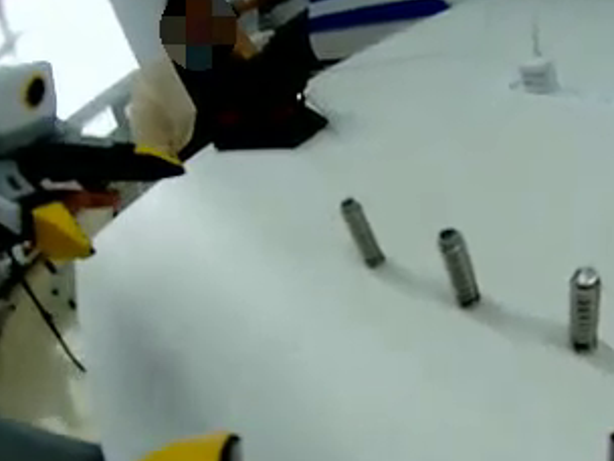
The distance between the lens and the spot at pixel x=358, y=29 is 321.8 centimeters.
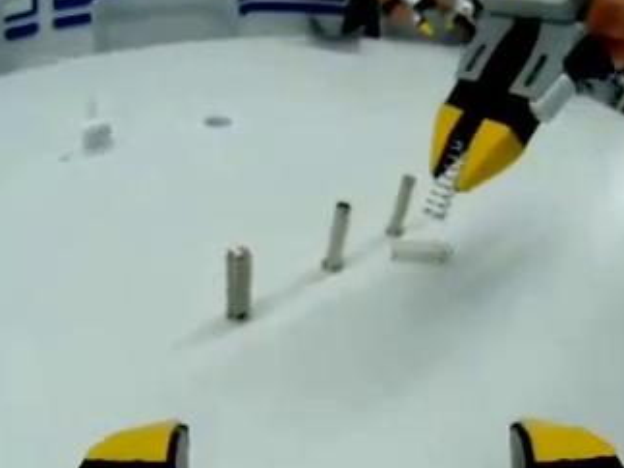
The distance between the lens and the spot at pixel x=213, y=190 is 39.0 centimeters.
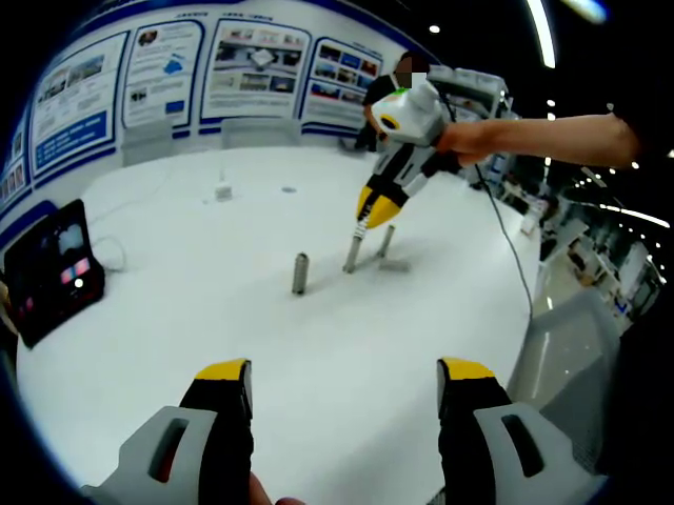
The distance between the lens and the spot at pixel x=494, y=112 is 140.5 centimeters.
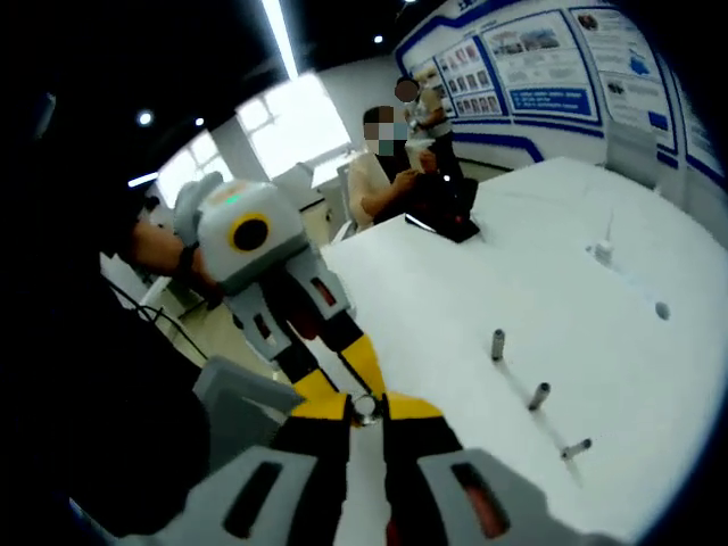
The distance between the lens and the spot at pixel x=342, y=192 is 135.7 centimeters.
